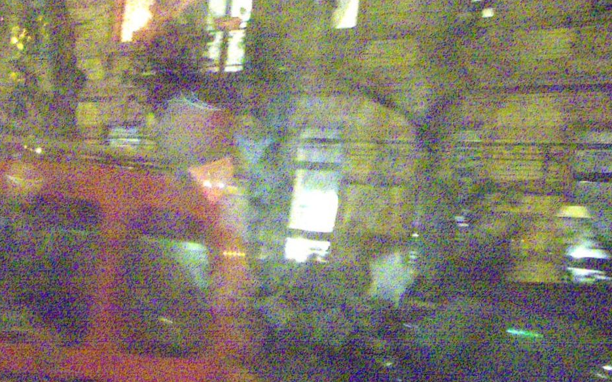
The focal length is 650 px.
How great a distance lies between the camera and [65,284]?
7.82 ft

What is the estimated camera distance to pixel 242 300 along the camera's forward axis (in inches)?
99.1

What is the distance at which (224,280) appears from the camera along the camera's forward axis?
2.52 m

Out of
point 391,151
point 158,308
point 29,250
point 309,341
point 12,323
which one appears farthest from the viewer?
point 391,151

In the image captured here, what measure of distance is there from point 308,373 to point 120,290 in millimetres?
5267

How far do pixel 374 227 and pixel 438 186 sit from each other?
351 centimetres

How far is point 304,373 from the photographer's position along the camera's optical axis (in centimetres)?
738

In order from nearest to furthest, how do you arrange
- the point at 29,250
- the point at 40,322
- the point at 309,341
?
the point at 29,250
the point at 40,322
the point at 309,341

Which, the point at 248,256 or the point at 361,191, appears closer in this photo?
the point at 248,256

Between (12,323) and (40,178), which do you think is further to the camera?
(12,323)

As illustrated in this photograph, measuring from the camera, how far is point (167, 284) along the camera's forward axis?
8.28ft

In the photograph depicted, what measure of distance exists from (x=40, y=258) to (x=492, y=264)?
4164 millimetres

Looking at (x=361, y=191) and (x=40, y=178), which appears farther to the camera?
(x=361, y=191)

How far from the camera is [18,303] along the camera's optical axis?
8.44ft

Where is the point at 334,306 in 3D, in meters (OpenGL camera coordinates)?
(0.33, -1.29, -7.57)

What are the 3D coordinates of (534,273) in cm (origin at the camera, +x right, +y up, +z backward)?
(353, -127, -1073)

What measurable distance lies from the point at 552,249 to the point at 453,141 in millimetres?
3241

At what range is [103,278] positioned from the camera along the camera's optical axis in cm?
239

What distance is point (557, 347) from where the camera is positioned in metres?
2.48

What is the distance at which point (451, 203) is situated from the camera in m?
7.27

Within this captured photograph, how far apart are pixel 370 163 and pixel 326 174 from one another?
85cm

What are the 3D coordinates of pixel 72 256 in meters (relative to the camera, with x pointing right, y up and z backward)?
(-0.89, -0.23, -2.37)

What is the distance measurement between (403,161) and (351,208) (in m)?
1.19
